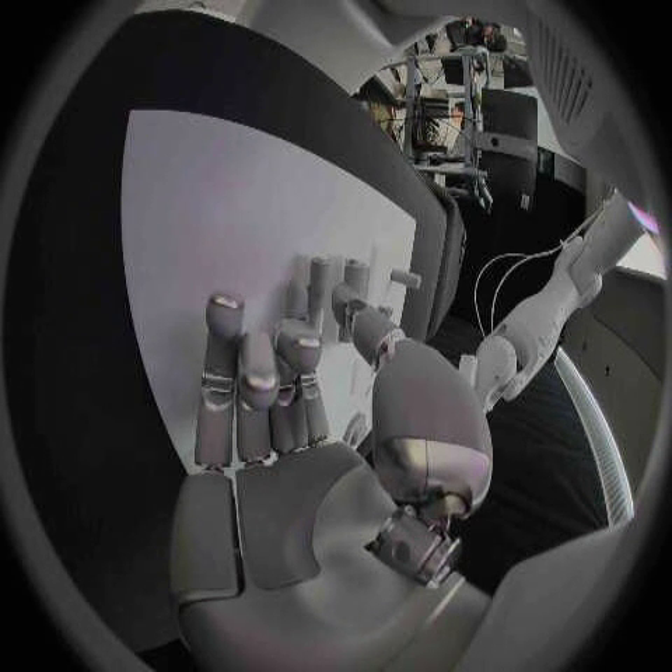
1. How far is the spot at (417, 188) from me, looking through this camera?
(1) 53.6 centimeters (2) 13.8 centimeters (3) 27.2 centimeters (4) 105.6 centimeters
3
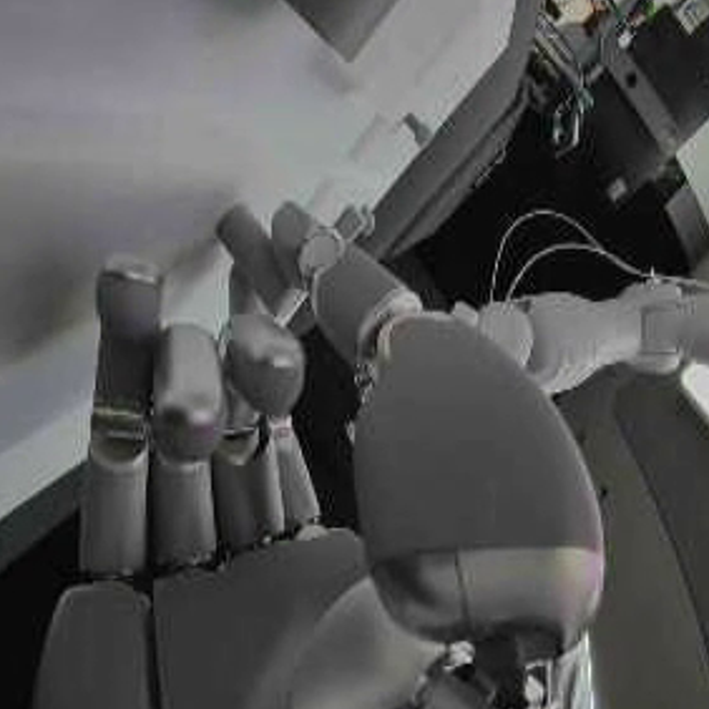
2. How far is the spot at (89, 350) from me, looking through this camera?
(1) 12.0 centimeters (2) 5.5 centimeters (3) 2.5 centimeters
1
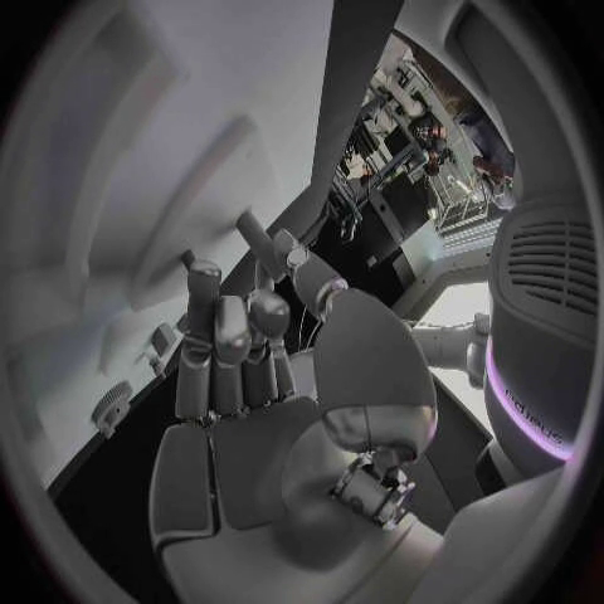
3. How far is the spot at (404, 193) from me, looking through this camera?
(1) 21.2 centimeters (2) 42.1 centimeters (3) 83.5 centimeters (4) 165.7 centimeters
3
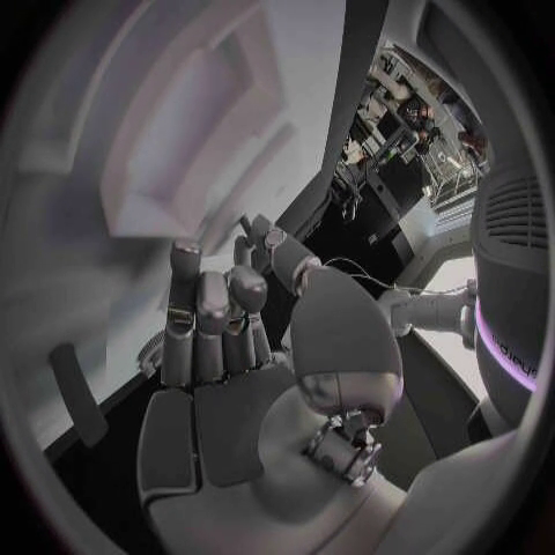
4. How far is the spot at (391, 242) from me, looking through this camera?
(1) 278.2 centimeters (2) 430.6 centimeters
1
